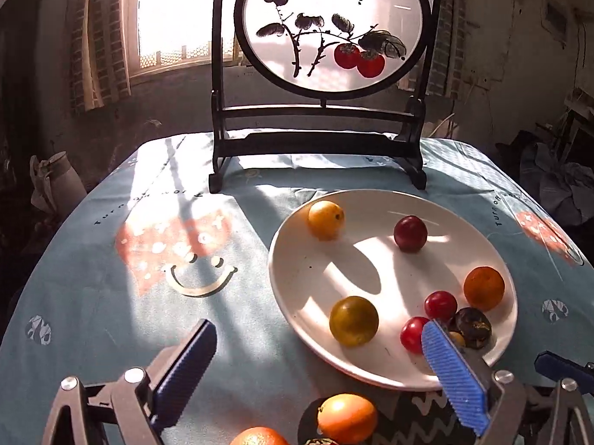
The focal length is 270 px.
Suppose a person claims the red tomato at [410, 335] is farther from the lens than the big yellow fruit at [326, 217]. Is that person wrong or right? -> wrong
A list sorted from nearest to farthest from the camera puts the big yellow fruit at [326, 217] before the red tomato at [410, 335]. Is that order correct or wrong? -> wrong
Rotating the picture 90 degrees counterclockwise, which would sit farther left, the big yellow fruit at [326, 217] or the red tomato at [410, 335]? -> the big yellow fruit
